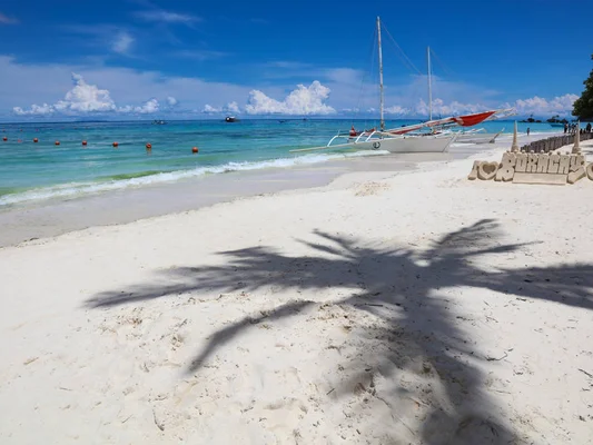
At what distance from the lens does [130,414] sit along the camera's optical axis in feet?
8.90

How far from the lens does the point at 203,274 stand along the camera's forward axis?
17.3 feet

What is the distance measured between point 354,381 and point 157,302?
244 centimetres

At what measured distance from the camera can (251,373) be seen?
2931 millimetres

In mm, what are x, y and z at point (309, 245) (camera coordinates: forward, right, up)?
(6366, 207, -350)

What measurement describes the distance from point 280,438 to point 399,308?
1862 mm

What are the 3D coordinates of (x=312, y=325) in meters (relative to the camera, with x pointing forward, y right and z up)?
(3.44, 0.13, -0.86)

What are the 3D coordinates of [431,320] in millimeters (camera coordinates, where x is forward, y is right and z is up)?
(3599, 1174, -857)

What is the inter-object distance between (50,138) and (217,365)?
210 feet

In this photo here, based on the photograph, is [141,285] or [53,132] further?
[53,132]

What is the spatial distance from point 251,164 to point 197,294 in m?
19.0

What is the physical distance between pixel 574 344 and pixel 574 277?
5.19 feet

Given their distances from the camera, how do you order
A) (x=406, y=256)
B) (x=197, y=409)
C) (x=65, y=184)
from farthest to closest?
1. (x=65, y=184)
2. (x=406, y=256)
3. (x=197, y=409)

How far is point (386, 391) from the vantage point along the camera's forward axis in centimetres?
265

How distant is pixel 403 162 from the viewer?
22.6 meters

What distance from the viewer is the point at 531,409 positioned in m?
2.53

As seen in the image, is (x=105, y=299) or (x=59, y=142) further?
(x=59, y=142)

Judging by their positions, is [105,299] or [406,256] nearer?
[105,299]

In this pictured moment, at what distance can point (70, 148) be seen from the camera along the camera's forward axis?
37.3 m

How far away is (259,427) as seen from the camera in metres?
2.51

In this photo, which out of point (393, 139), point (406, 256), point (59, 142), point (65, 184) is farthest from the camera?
point (59, 142)

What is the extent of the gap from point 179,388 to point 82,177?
59.6 ft

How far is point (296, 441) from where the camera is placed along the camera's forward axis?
2399 millimetres
